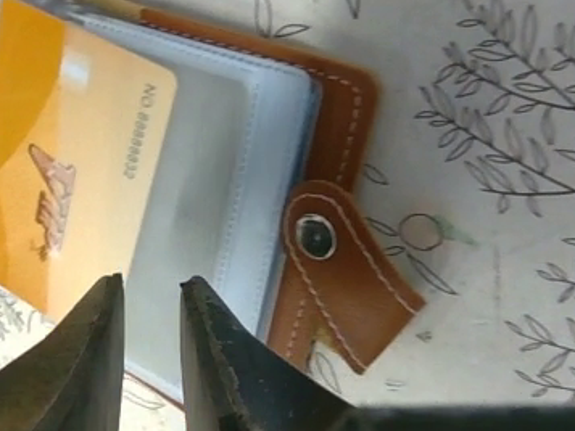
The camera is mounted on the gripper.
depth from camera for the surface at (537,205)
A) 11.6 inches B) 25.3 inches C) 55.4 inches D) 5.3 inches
D

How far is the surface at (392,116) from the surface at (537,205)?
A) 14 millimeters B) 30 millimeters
B

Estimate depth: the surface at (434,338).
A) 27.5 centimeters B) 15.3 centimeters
B

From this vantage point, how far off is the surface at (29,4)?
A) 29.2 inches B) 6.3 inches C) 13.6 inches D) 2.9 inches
B

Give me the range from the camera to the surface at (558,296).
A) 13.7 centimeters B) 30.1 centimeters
A

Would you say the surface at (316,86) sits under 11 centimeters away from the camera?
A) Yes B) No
B

